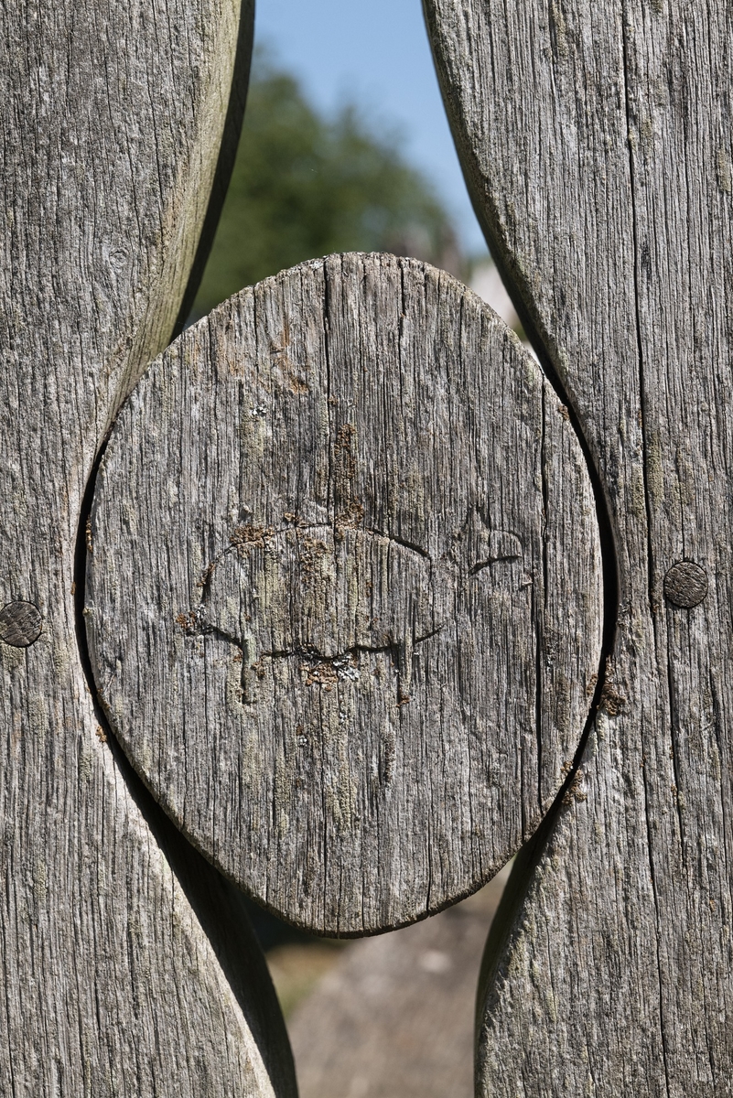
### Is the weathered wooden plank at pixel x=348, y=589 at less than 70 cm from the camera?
yes

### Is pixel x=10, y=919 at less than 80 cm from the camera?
yes

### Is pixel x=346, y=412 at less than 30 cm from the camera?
no

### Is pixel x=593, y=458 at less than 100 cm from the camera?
yes

